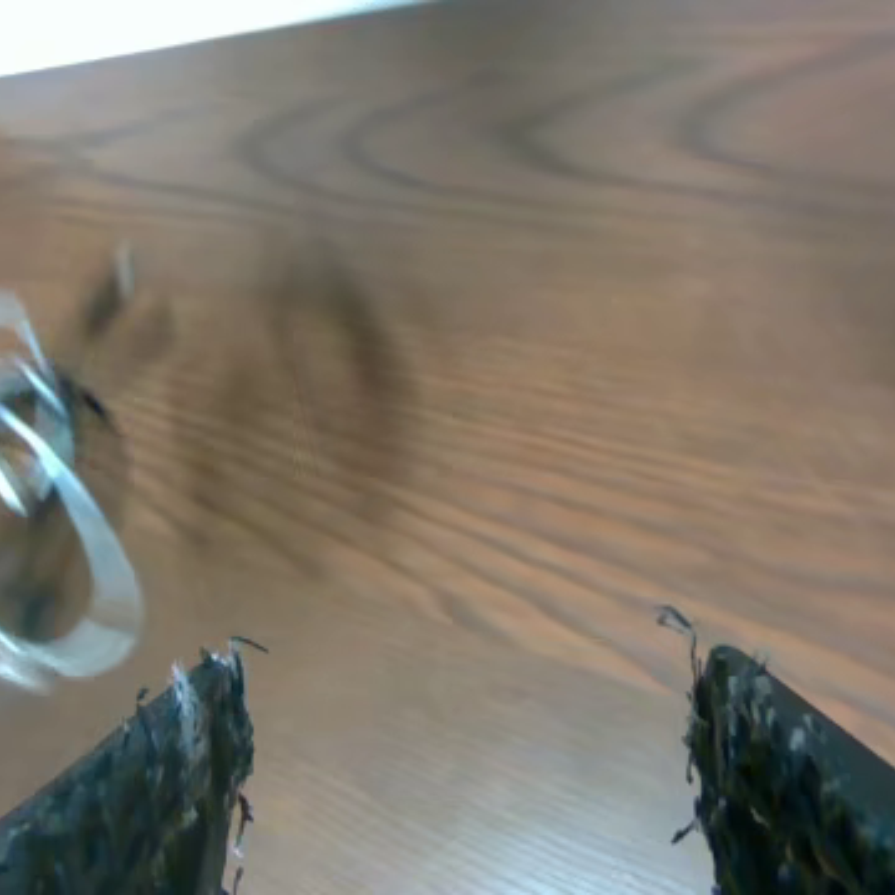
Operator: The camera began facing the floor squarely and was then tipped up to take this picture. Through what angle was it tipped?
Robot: about 34°
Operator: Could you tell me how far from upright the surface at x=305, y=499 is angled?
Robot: about 90°
